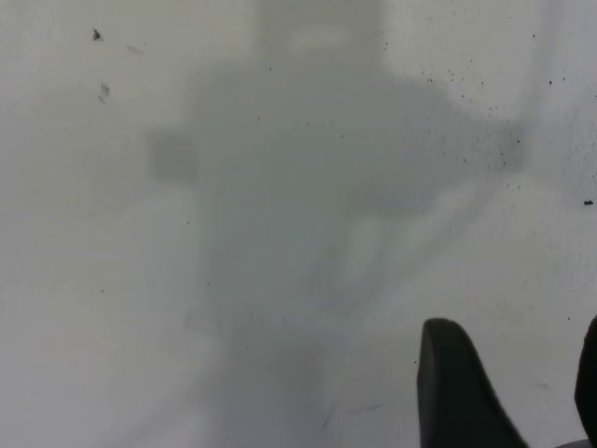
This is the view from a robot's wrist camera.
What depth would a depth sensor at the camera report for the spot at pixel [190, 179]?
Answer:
25.0 cm
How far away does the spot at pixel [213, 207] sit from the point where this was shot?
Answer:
25.6 cm
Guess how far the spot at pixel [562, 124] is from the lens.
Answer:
23.9 cm
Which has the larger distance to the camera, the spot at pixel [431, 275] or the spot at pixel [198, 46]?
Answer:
the spot at pixel [431, 275]
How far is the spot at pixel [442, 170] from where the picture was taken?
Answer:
24.8 cm
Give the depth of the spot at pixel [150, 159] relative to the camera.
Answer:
24.7 cm
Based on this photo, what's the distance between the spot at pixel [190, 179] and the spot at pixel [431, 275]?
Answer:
11.9 cm
